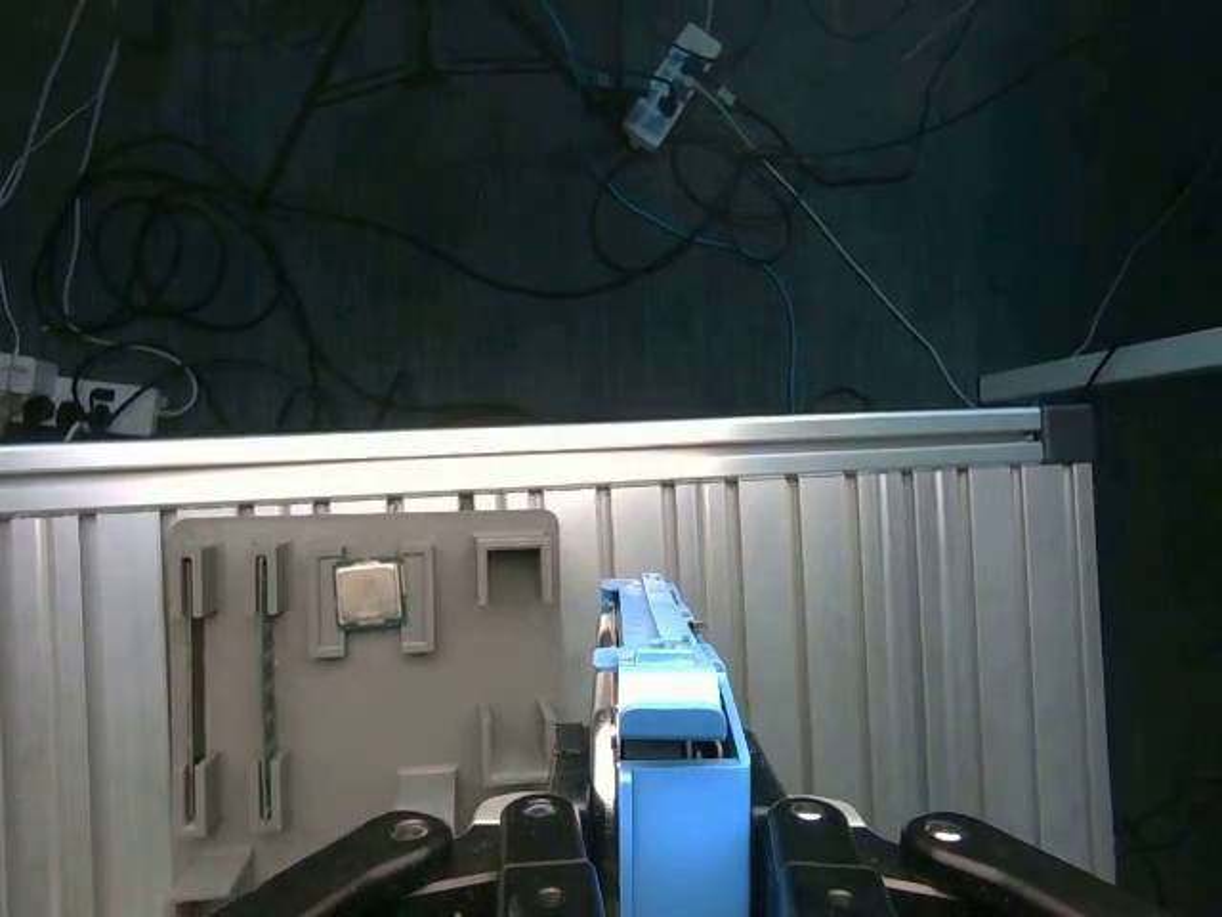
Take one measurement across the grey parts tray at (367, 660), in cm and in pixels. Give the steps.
Actual span ≈ 20.0 cm
Edges: (170, 711), (548, 699)
Span in the image = √((548 − 170)² + (711 − 699)²) = 378 px
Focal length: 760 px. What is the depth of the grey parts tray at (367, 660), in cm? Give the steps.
Distance from the camera = focal length × actual span ÷ span in the image = 760 × 20.0 ÷ 378 = 40.2 cm
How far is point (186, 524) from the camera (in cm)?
40.1
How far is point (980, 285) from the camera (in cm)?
144.1
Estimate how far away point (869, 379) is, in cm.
139.9
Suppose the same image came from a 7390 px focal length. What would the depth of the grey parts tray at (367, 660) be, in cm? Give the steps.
Distance from the camera = focal length × actual span ÷ span in the image = 7390 × 20.0 ÷ 378 = 391.0 cm
